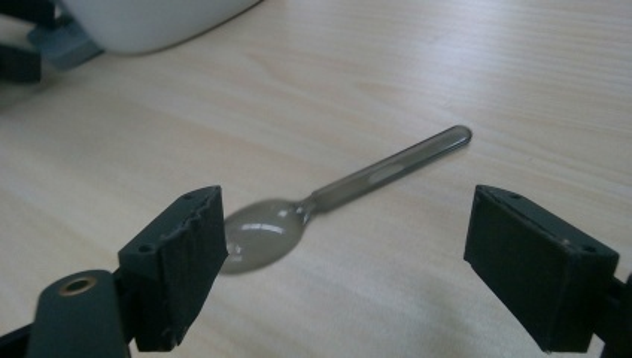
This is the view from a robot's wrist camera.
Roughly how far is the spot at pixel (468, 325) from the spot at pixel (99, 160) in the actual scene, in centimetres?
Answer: 19.8 cm
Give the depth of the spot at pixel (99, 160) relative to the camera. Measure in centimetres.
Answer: 18.0 cm
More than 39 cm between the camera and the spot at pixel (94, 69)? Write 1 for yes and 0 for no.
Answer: 0
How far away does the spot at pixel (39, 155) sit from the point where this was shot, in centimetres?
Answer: 18.6 cm
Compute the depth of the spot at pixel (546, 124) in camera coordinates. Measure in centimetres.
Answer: 16.8 cm
